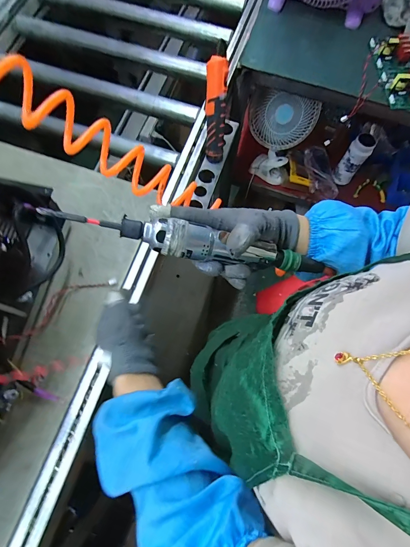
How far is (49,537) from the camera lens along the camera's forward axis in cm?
46.1

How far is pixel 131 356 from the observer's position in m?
0.331

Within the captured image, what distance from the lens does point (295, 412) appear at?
200mm

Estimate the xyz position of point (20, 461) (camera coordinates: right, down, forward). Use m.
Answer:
(-0.314, 0.320, 0.454)

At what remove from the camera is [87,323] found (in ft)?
1.760

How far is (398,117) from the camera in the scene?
731 millimetres

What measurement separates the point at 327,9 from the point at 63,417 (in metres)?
1.093

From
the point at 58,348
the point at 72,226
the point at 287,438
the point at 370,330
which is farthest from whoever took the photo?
the point at 72,226

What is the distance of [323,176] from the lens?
105.1cm

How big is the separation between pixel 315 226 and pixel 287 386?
0.226 metres

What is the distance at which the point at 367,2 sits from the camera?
740mm

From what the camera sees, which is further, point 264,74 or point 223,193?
point 223,193

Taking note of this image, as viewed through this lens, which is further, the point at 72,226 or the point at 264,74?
the point at 264,74

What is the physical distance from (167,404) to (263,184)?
985 mm

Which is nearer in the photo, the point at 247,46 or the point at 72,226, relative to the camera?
the point at 72,226

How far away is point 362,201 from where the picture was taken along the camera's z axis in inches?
43.91

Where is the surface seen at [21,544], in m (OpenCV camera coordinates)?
(-0.291, 0.428, 0.415)

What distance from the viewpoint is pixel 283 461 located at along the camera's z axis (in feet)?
0.604

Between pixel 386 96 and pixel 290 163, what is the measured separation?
354mm

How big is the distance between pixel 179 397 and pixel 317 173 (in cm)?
99.0

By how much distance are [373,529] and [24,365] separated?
532mm

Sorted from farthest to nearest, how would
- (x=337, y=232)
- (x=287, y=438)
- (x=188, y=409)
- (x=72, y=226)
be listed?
1. (x=72, y=226)
2. (x=337, y=232)
3. (x=188, y=409)
4. (x=287, y=438)

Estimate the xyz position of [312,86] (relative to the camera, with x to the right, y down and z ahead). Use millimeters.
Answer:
(259, -450, 716)
